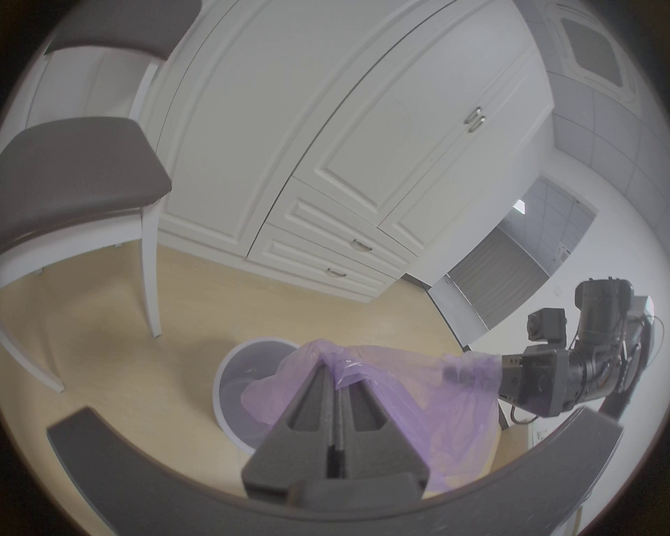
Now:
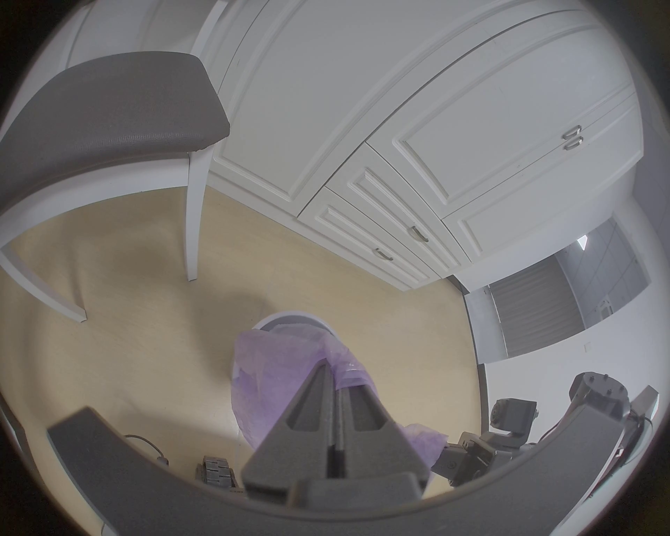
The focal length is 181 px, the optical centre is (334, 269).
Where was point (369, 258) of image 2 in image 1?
[324, 279]
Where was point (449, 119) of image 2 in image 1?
[359, 139]
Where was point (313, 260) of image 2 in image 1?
[271, 294]
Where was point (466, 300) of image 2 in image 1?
[430, 295]
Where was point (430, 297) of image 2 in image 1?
[394, 301]
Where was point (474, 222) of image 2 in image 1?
[408, 221]
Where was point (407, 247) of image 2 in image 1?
[355, 260]
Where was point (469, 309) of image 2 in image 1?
[437, 302]
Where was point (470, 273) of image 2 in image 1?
[422, 267]
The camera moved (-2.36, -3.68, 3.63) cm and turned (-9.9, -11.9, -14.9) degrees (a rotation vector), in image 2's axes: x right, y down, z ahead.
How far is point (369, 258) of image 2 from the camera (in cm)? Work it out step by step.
In image 1: (324, 279)
Lens distortion: small
Corrected for the turn = (324, 279) rotated by (9.9, 11.9, 14.9) degrees = (363, 250)
Parallax in y = 250 − 258 = -8 px, too small to triangulate
Depth ≈ 82.4 cm
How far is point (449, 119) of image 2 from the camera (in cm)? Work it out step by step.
In image 1: (359, 139)
Lens distortion: too large to triangulate
Depth ≈ 32.3 cm
